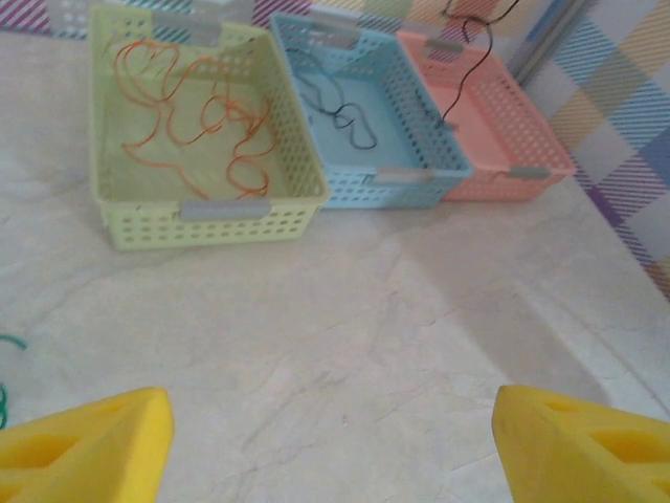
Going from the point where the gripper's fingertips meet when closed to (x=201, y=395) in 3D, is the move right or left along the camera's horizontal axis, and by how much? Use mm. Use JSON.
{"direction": "left", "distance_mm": 108}

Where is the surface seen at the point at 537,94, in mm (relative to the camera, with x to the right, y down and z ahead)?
(450, -341, 880)

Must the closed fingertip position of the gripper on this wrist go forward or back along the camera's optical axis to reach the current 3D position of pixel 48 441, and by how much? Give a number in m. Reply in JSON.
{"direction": "back", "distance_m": 0.021}

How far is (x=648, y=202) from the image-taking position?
715mm

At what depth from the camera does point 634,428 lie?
7.1 cm

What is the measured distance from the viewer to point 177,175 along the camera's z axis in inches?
17.98

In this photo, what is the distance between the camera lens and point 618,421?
7.2cm

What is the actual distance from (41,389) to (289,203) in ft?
0.81

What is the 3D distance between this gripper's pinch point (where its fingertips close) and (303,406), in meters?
0.29

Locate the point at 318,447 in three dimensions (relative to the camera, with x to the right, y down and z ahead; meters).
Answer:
(-0.009, 0.168, 0.353)

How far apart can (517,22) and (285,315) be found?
75.4cm

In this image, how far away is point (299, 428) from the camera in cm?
35.7

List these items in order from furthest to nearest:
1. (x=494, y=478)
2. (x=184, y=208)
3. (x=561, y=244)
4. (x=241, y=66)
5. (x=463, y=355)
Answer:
(x=561, y=244), (x=241, y=66), (x=463, y=355), (x=494, y=478), (x=184, y=208)

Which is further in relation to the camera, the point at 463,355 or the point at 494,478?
the point at 463,355

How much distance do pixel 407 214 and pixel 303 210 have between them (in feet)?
0.63

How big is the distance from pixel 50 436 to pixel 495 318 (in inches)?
19.63

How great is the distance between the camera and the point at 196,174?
46.5 cm

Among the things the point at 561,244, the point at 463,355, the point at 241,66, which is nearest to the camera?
the point at 463,355

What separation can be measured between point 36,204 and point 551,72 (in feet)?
3.06

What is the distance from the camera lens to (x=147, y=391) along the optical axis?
8.6 centimetres

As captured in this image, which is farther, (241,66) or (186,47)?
(241,66)

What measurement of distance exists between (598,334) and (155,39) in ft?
2.23

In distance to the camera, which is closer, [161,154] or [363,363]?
[363,363]

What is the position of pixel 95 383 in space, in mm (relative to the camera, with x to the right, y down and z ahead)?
(-186, 104, 325)

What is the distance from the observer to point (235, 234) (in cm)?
41.5

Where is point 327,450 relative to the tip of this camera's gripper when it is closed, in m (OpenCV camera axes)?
(-0.002, 0.135, 0.262)

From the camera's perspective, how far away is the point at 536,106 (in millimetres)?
884
